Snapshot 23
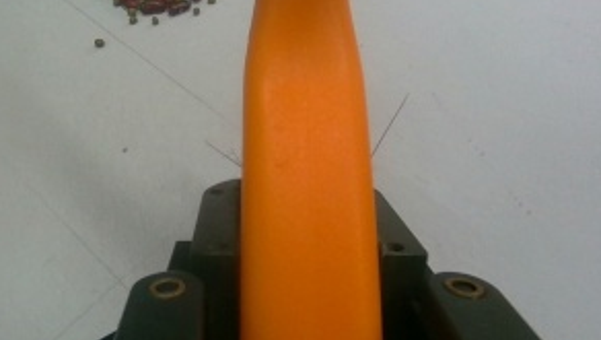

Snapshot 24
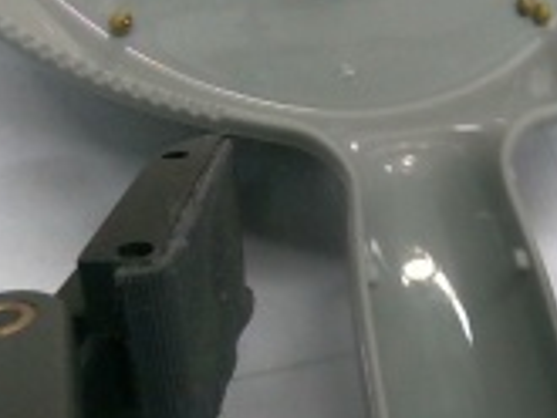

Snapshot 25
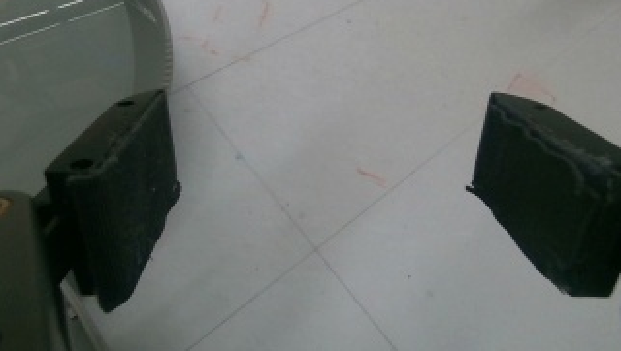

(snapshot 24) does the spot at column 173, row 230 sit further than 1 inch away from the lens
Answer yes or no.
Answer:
yes
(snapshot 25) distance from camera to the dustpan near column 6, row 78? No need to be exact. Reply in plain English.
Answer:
From where the picture was taken, the dustpan near column 6, row 78 is about 7 inches away.
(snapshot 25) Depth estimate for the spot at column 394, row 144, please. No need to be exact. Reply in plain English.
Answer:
The distance between the camera and the spot at column 394, row 144 comes out to 8 inches.
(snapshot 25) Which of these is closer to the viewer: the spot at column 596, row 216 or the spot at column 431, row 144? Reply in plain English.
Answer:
Measured from the camera, the closer of the spot at column 596, row 216 and the spot at column 431, row 144 is the spot at column 596, row 216.
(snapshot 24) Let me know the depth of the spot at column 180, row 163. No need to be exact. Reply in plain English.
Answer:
The range from the camera to the spot at column 180, row 163 is 4 inches.
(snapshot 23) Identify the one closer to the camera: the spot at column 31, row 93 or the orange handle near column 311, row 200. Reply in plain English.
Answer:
The nearer to the camera, of the spot at column 31, row 93 and the orange handle near column 311, row 200, is the orange handle near column 311, row 200.
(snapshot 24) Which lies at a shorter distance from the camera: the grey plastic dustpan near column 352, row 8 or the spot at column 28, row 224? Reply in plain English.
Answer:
In the comparison between the grey plastic dustpan near column 352, row 8 and the spot at column 28, row 224, the closer to the camera is the spot at column 28, row 224.
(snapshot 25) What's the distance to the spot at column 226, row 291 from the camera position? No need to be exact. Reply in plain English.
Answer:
The estimated depth of the spot at column 226, row 291 from the camera is 6 inches.
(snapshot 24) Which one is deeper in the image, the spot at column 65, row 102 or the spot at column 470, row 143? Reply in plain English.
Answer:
In terms of distance to the camera, between the spot at column 470, row 143 and the spot at column 65, row 102 the larger belongs to the spot at column 65, row 102.
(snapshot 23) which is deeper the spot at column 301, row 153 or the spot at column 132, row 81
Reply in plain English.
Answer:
Between the spot at column 301, row 153 and the spot at column 132, row 81, the one lying at greater depth is the spot at column 132, row 81.
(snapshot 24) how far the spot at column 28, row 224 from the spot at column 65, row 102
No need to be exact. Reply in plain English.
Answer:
The direct distance between the spot at column 28, row 224 and the spot at column 65, row 102 works out to 1 inch.
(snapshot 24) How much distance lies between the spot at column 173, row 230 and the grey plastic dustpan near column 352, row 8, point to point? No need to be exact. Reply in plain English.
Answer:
distance from the spot at column 173, row 230 to the grey plastic dustpan near column 352, row 8 is roughly 4 inches
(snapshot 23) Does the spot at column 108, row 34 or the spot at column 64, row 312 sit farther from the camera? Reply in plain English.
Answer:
Of the two, the spot at column 108, row 34 and the spot at column 64, row 312, the farther is the spot at column 108, row 34.
